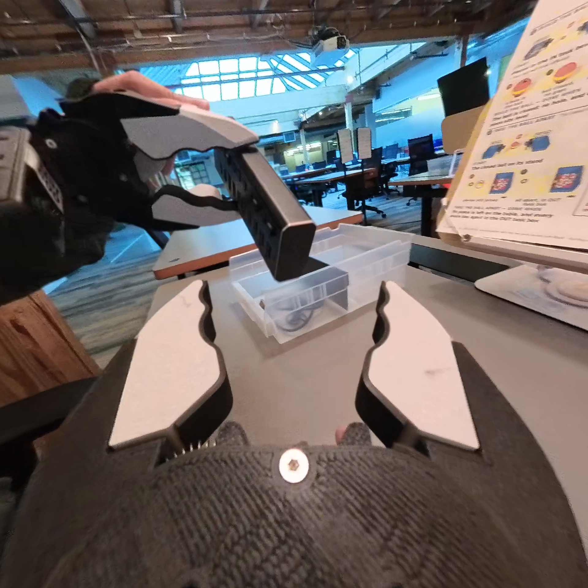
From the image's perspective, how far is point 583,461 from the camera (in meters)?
0.187

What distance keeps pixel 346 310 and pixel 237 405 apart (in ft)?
0.753

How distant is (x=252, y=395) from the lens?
305 millimetres

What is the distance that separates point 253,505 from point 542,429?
289 mm

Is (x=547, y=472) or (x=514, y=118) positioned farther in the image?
(x=514, y=118)

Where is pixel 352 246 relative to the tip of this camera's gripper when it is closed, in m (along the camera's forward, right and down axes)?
(0.431, 0.135, -0.103)

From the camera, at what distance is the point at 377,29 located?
495.9cm

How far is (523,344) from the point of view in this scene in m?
0.297

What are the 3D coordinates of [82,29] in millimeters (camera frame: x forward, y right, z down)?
(3453, -2964, -3702)

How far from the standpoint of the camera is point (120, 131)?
0.562ft

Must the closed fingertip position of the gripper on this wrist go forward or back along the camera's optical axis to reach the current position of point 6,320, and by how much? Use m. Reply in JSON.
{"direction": "forward", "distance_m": 0.474}

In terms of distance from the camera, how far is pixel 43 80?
4173mm

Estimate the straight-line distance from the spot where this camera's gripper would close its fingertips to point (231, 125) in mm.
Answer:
130

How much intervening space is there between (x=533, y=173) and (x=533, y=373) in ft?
0.782

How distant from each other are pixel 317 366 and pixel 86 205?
292mm

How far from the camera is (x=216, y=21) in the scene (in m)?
4.025

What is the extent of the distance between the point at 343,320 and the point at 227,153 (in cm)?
29.6

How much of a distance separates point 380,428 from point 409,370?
19 mm

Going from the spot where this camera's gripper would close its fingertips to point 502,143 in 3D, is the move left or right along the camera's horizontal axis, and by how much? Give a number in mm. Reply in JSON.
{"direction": "right", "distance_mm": 284}

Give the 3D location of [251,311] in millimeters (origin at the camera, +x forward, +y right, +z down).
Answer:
(409, -70, 29)

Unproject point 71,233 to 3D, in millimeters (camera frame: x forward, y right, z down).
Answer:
(262, -236, -65)

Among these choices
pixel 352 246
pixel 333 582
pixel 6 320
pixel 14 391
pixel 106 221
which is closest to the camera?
pixel 333 582

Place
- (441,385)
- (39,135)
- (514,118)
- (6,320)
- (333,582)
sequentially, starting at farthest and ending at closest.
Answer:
(6,320) > (514,118) > (39,135) > (441,385) > (333,582)

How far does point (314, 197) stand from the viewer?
4.253m

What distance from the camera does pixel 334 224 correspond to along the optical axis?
895mm

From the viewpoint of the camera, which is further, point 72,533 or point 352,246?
point 352,246

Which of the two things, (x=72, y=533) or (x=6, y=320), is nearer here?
(x=72, y=533)
